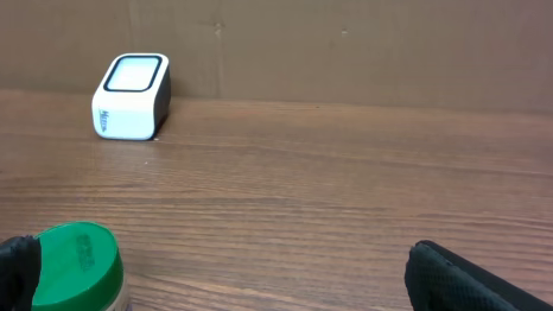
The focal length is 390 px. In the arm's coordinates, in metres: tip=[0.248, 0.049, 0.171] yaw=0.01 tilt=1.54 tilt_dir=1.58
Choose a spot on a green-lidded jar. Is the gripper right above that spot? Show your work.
Green-lidded jar: at (81, 300)
Going straight down, the gripper lands: below the picture
Gap right in the picture ≈ -0.084 m
Gap up in the picture ≈ 0.075 m
Picture right, in the arm's axes = (cos(yaw), sin(yaw)) = (cos(0.01), sin(0.01)) = (1.000, 0.010)
Picture up, in the arm's axes = (-sin(yaw), cos(yaw)) = (-0.010, 1.000)
Move = gap right * picture right + gap up * picture up = -0.084 * (1.000, 0.010) + 0.075 * (-0.010, 1.000) = (-0.085, 0.074) m
New position = tip + move = (0.248, 0.049) + (-0.085, 0.074) = (0.163, 0.123) m
Length of the move = sqrt((-0.085)^2 + 0.074^2) = 0.113 m
Lined up (within 0.02 m)? 0.113 >= 0.02, so no
